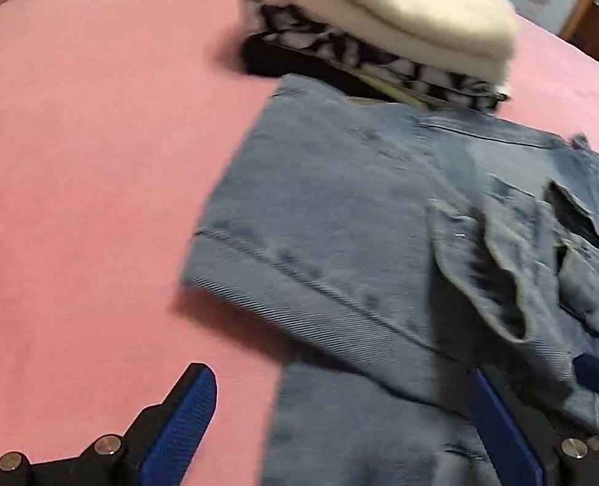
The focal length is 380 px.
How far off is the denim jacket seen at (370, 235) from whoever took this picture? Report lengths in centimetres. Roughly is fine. about 22 centimetres
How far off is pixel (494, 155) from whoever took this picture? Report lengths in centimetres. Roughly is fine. about 32 centimetres
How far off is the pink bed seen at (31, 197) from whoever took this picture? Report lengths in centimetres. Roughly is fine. about 21 centimetres
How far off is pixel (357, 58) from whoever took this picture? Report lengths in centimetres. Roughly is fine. about 34 centimetres
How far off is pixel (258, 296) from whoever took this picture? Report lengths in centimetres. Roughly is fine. about 19 centimetres
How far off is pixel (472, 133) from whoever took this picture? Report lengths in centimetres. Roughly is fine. about 34 centimetres
